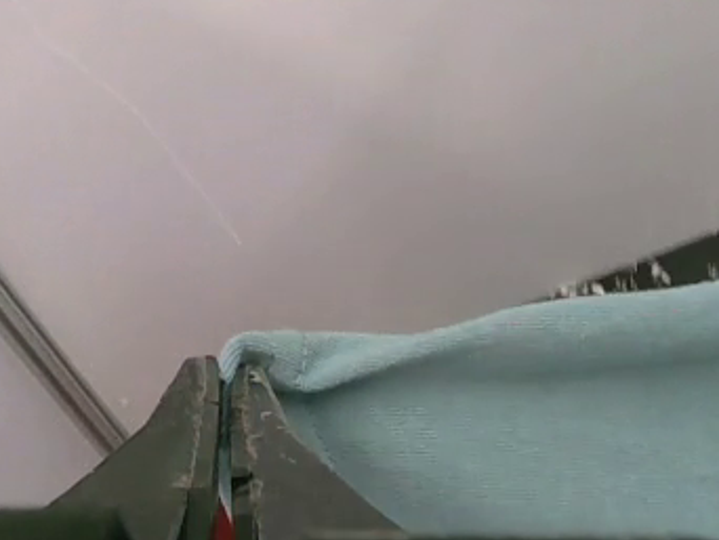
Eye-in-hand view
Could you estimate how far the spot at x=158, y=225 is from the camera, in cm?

77.7 centimeters

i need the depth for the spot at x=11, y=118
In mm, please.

673 millimeters

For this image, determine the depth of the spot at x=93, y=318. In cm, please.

82.5 centimeters

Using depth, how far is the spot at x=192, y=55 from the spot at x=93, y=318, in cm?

30.3 centimeters

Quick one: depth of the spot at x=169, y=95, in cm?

69.8 centimeters

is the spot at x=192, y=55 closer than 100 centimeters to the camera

yep

